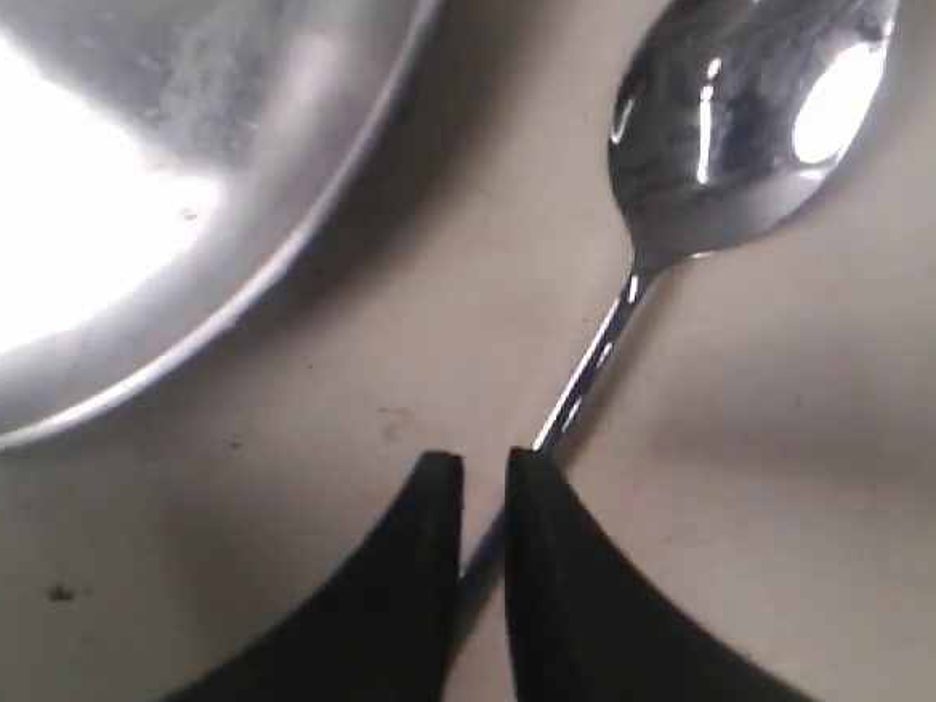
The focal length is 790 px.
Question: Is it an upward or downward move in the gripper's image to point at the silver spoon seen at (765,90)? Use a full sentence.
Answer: As shown by the wrist cam, the gripper reaches the silver spoon seen at (765,90) in aim by moving up.

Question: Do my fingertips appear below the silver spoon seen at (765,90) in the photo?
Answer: Yes.

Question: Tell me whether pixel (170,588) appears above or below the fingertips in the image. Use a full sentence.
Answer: In the image, pixel (170,588) is below the fingertips.

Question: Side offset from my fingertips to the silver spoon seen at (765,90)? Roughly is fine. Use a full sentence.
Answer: Taken left-right from the claw, the silver spoon seen at (765,90) is located 5 centimeters to the right.

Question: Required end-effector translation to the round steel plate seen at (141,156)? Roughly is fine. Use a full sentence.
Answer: For the jaws to reach the round steel plate seen at (141,156), they need to travel 6 centimeters to the left, 4 centimeters up and 5 centimeters forward.

